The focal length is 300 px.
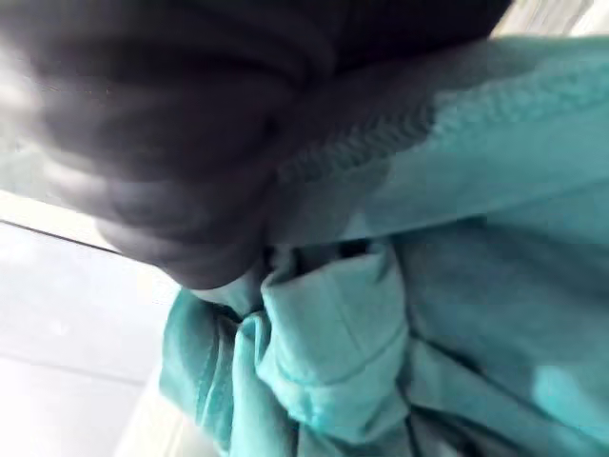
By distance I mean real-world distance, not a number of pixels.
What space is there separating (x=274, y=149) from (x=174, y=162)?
0.085 ft

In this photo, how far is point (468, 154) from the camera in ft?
0.240

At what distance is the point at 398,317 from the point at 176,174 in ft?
0.222

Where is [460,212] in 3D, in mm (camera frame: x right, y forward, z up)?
(44, 78, 8)

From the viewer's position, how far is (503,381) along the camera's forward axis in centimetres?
8.3

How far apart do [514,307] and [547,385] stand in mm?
21

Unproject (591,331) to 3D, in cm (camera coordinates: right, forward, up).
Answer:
(7.6, 7.5, -2.2)

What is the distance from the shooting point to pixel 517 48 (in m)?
0.077

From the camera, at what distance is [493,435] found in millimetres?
86

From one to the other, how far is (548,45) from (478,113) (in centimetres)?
3.0

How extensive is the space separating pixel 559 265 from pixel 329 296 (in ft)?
0.200

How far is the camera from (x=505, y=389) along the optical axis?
3.29 inches

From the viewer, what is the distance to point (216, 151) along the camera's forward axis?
0.214ft

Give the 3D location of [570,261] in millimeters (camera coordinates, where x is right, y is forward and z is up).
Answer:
(72, 77, -5)

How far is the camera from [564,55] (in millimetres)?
67

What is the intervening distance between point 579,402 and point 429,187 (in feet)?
0.209

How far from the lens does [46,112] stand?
5.3 centimetres

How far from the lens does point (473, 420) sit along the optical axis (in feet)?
0.280
